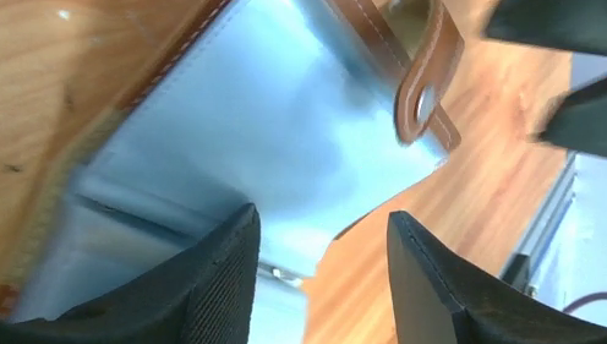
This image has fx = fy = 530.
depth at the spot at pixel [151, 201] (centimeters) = 12.3
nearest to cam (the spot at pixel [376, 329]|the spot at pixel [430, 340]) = spot at pixel [430, 340]
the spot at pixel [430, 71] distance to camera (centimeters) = 12.5
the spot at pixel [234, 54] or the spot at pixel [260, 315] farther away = spot at pixel [260, 315]
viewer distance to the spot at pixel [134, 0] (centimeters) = 12.3
